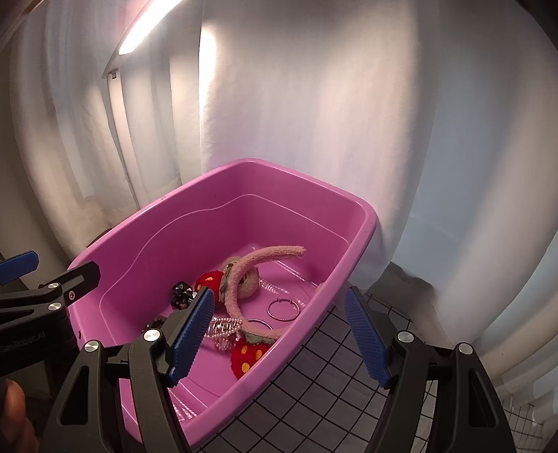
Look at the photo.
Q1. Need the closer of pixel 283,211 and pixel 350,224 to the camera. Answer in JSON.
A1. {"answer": "pixel 350,224"}

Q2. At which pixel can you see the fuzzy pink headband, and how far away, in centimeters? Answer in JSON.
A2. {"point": [238, 277], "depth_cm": 34.3}

